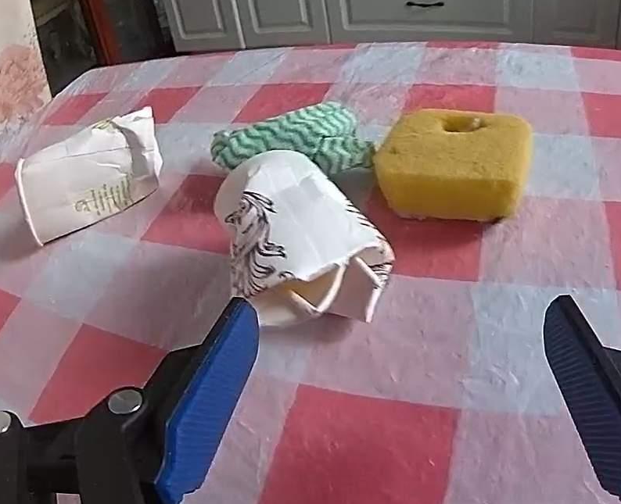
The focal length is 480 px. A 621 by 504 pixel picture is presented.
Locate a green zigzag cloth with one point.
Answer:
(292, 137)

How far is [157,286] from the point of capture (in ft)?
0.725

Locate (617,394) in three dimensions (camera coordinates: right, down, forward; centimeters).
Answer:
(5.3, 2.8, 7.1)

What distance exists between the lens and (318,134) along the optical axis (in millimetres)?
228

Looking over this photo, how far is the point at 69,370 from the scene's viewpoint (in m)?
0.195

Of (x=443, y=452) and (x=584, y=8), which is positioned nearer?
(x=443, y=452)

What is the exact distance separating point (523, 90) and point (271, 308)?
0.757 feet

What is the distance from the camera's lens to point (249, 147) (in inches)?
9.06

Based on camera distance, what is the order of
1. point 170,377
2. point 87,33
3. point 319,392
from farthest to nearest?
point 87,33 → point 319,392 → point 170,377

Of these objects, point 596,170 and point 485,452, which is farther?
point 596,170

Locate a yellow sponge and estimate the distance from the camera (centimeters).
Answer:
(456,166), 19.0 centimeters

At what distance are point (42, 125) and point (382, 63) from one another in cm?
32.0

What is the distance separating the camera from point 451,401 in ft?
0.500

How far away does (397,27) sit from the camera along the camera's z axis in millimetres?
1517

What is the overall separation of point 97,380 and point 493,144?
0.199 metres

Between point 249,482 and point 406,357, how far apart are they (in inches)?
2.80

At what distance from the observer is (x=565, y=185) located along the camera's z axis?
209mm

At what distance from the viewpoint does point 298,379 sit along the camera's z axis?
172 mm

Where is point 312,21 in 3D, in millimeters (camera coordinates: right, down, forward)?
(-15, -837, 1632)
